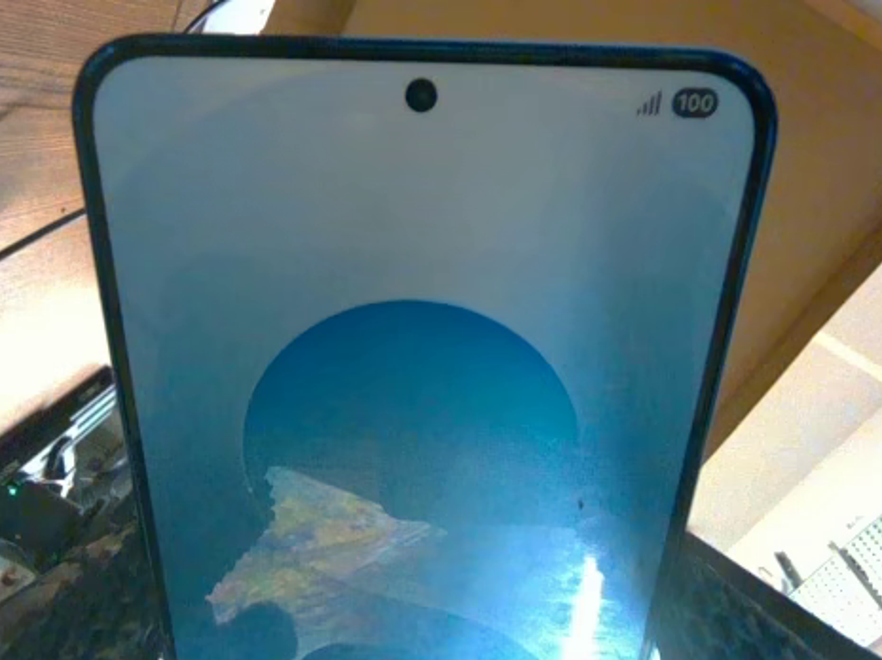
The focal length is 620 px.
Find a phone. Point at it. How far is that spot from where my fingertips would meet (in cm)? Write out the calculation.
Where the fingertips would meet: at (411, 560), depth ≈ 9.5 cm
Phone: at (423, 228), depth ≈ 7.1 cm
Ahead = object depth - fingertip depth = 7.1 - 9.5 = -2.4 cm
Right of the fingertips ≈ 0.2 cm
Down from the fingertips ≈ -4.7 cm
Total distance = √(ahead² + right² + down²) = √((-2.4)² + 0.2² + (-4.7)²) = 5.3 cm
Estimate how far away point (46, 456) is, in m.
0.557
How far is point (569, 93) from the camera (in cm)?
6.5
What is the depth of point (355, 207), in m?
0.071
